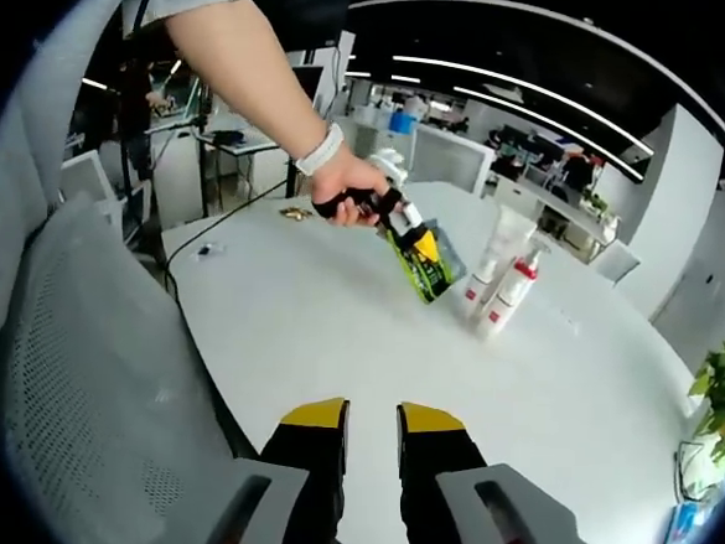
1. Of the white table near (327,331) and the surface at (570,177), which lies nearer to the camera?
The white table near (327,331).
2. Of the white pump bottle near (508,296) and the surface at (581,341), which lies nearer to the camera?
The white pump bottle near (508,296).
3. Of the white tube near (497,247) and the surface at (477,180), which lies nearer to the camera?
The white tube near (497,247).
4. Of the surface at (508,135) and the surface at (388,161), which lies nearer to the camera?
The surface at (388,161).
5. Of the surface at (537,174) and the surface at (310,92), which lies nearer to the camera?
The surface at (310,92).
